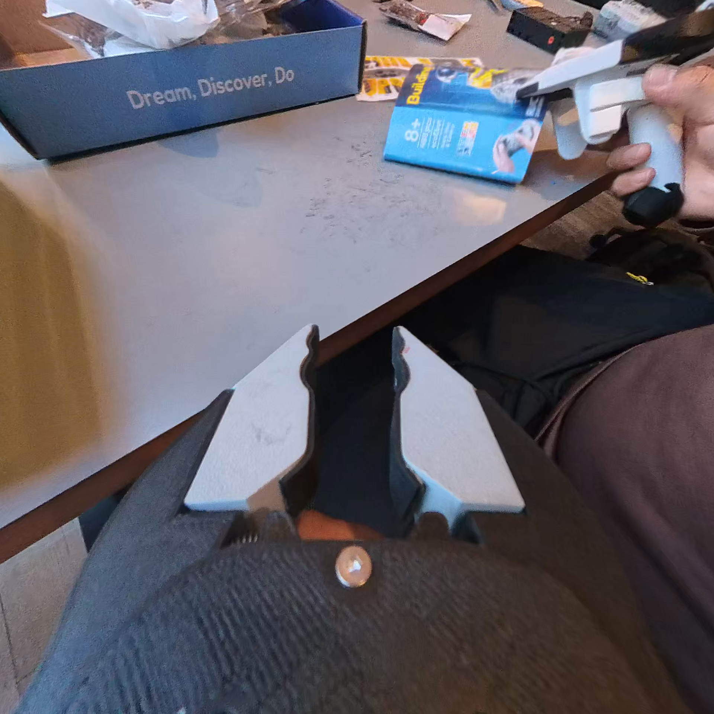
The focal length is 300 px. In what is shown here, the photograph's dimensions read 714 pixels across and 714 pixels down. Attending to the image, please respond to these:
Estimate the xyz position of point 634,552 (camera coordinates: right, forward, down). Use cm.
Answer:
(15.9, 17.2, 11.2)

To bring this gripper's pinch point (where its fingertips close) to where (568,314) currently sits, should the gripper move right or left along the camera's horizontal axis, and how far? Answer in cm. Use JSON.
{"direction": "right", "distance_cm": 23.0}

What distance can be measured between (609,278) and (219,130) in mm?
446

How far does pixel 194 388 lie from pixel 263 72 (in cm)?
30.4

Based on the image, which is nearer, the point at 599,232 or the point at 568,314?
the point at 568,314

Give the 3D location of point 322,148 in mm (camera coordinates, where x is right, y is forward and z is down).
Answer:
(-33, 286, -199)

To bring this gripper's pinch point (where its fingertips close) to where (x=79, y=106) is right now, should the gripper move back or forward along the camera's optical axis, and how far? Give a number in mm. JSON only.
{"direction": "forward", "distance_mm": 78}

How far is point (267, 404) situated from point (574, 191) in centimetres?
34.2

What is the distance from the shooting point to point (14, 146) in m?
0.25

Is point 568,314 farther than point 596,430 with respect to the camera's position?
Yes

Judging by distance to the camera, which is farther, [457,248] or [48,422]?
[457,248]

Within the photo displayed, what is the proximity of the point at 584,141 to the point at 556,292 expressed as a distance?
0.14m

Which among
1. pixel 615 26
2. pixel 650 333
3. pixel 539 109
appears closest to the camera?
pixel 539 109

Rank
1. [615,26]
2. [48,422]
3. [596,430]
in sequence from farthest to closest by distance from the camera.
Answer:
[615,26], [596,430], [48,422]

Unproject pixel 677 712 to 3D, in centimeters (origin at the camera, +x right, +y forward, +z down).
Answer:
(4.2, 4.0, 4.7)

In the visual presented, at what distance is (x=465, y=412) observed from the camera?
8.5cm

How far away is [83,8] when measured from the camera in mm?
220

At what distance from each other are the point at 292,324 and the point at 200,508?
0.14 m

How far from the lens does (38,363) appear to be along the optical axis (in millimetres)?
164

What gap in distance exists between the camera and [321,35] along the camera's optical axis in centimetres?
28.2

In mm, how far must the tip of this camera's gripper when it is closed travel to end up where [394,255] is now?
98

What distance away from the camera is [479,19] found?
502 mm

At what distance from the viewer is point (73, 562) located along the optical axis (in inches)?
25.88

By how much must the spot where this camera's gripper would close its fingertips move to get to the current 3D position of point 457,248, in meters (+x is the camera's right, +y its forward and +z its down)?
(0.078, 0.080, -0.069)

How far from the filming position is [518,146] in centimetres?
25.5

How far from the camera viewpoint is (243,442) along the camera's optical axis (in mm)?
76

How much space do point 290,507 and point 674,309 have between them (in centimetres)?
42.1
